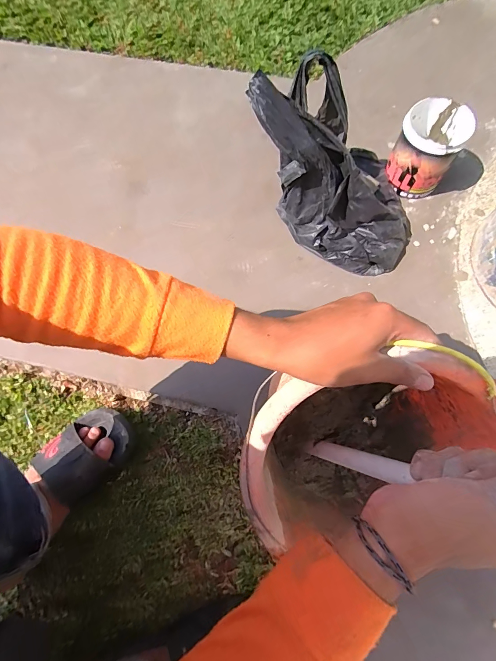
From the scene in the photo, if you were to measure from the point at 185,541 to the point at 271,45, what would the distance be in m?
1.101

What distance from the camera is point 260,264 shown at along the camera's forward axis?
0.645m

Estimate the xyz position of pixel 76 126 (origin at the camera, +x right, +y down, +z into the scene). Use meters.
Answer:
(-0.380, -0.451, 0.752)

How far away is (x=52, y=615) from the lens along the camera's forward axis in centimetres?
50.8

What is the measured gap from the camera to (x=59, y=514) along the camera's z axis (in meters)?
0.507

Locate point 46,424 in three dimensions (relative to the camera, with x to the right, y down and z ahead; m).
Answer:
(-0.350, 0.163, 0.591)

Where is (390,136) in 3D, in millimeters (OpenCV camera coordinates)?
(307, -418, 732)

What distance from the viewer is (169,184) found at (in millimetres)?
702

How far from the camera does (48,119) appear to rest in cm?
75.5

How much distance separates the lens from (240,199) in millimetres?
685

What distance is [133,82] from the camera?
2.628ft

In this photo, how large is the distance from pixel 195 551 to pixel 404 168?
744 millimetres

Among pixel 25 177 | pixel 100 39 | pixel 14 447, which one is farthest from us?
pixel 100 39

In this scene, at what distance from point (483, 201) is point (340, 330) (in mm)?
600

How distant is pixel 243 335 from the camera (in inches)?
10.00

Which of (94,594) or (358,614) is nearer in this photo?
(358,614)

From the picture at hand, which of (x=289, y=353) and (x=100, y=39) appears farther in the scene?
(x=100, y=39)

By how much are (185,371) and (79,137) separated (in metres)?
0.587

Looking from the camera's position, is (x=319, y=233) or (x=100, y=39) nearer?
(x=319, y=233)

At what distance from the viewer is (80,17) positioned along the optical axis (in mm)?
922

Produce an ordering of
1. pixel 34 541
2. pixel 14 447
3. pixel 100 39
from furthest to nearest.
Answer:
1. pixel 100 39
2. pixel 14 447
3. pixel 34 541

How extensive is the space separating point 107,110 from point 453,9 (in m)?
0.894

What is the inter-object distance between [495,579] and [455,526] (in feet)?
1.378
